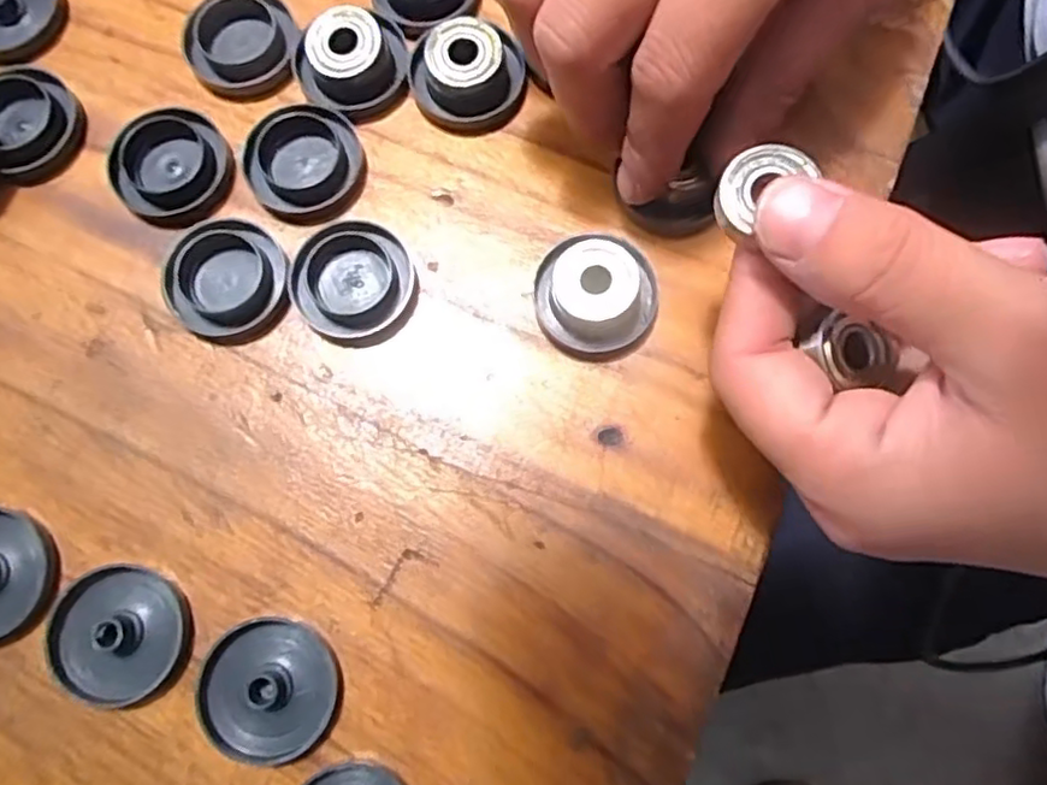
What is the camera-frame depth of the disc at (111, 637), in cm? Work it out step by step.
Edge pixels: (46, 634), (193, 634)
Physical size across the view ≈ 3.6 cm
Size in the image = 193 − 46 = 147 px
Focal length ≈ 760 px
Depth = focal length × physical size ÷ size in the image = 760 × 3.6 ÷ 147 = 18.6 cm
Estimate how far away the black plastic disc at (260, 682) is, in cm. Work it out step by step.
Edge pixels: (268, 617), (268, 766)
Physical size across the view ≈ 3.6 cm
Size in the image = 766 − 617 = 149 px
Depth = focal length × physical size ÷ size in the image = 760 × 3.6 ÷ 149 = 18.4 cm
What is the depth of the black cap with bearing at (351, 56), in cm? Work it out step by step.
Edge pixels: (352, 5), (352, 122)
Physical size across the view ≈ 3.3 cm
Size in the image = 122 − 5 = 117 px
Depth = focal length × physical size ÷ size in the image = 760 × 3.3 ÷ 117 = 21.4 cm
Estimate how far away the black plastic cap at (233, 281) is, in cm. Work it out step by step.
Edge pixels: (161, 281), (287, 281)
Physical size across the view ≈ 3.4 cm
Size in the image = 287 − 161 = 126 px
Depth = focal length × physical size ÷ size in the image = 760 × 3.4 ÷ 126 = 20.5 cm
